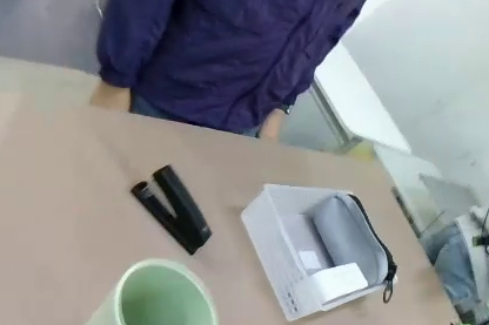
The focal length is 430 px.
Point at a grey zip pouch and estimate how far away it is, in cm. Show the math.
Pixel: (349, 237)
Edge pixels: (335, 263), (379, 237)
Span in the image = √((379 - 335)² + (263 - 237)²) = 51 px
Actual span ≈ 9.9 cm
Distance from the camera = focal length · actual span / span in the image = 430 · 9.9 / 51 = 83.5 cm
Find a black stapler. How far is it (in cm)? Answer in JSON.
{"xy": [187, 225], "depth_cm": 54.3}
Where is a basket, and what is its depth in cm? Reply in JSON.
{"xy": [287, 241], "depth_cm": 62.5}
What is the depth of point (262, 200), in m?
0.655
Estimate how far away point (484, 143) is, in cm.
298.7
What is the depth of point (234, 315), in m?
0.568
